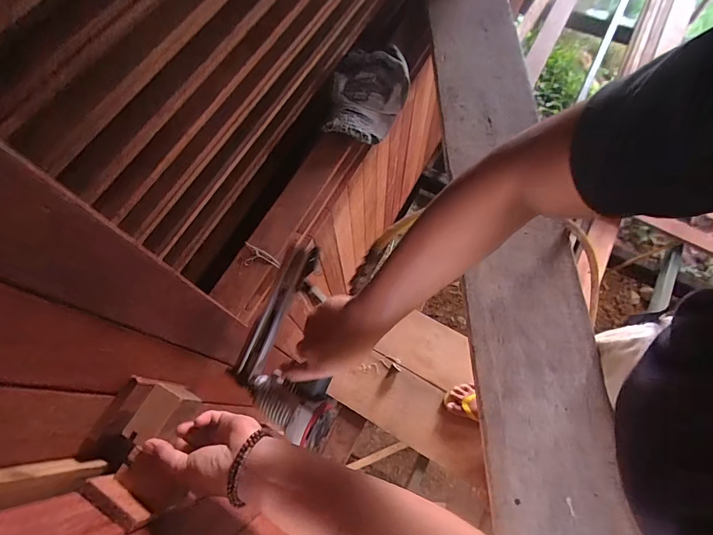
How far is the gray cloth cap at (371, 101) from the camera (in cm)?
79.4
